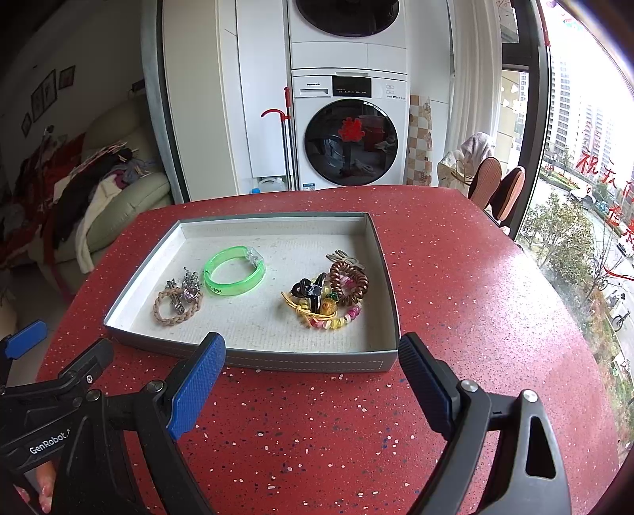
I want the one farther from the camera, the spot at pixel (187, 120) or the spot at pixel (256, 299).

The spot at pixel (187, 120).

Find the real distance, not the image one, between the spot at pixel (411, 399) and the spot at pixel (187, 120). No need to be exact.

115 cm.

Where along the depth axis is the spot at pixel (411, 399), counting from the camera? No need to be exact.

16 cm.

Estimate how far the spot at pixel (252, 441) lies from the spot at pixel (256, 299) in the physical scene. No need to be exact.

14 cm.

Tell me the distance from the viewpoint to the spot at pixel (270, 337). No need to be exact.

21 cm.

